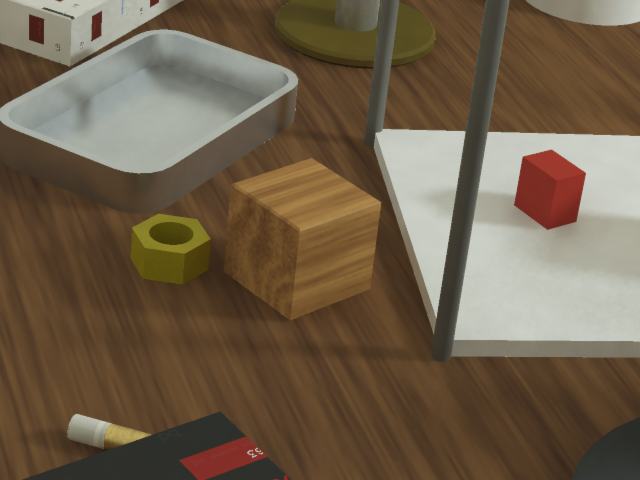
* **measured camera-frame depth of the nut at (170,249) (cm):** 79.9
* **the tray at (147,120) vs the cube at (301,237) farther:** tray
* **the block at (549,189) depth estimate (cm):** 85.7
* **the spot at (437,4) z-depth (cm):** 111.8
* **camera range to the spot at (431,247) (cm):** 84.0
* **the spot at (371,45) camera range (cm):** 103.5
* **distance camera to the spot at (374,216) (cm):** 79.4
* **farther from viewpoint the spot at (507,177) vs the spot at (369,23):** spot at (369,23)
